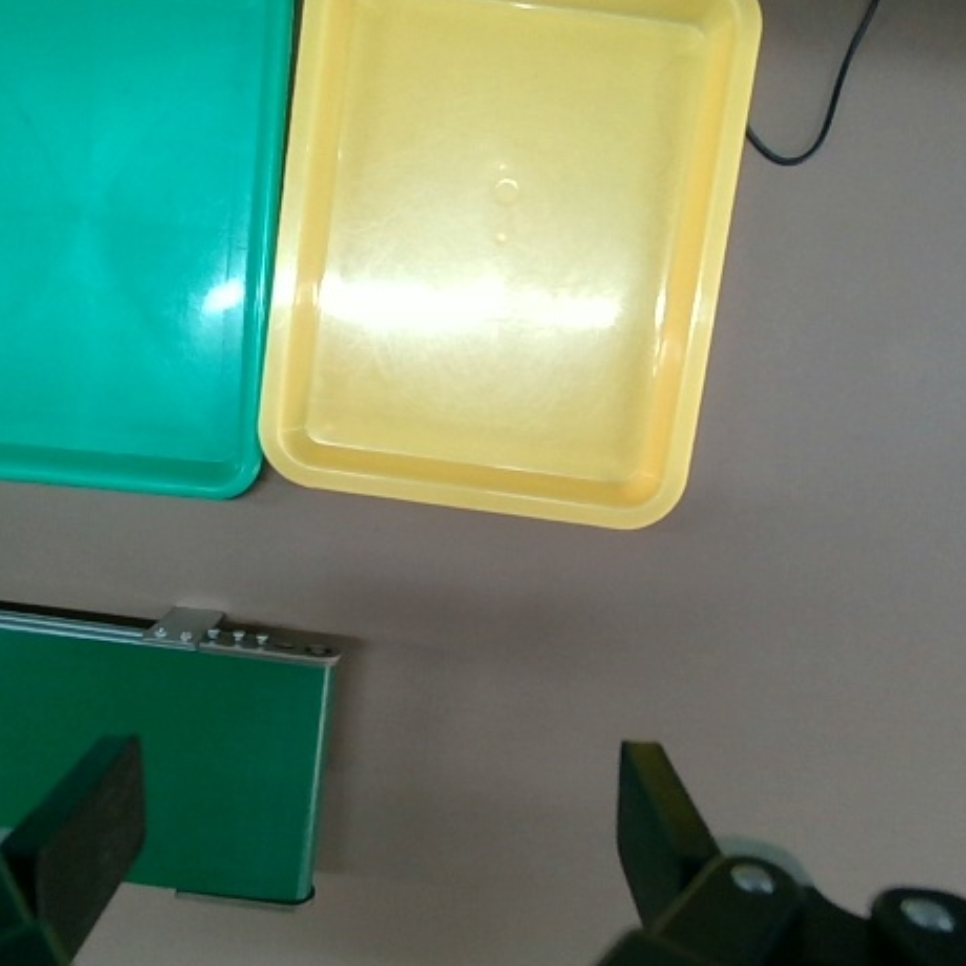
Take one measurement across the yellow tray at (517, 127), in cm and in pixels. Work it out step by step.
Real size: about 26.1 cm
Edge pixels: (285, 197), (723, 251)
Apparent size = sqrt((723 - 285)^2 + (251 - 197)^2) = 441 px
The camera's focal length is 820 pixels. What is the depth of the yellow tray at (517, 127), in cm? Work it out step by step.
Depth = focal length * real size / apparent size = 820 * 26.1 / 441 = 48.5 cm
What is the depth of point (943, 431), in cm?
51.9
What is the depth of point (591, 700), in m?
0.541
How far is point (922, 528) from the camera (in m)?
0.526
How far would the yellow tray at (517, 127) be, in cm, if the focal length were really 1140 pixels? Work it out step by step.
Depth = focal length * real size / apparent size = 1140 * 26.1 / 441 = 67.5 cm
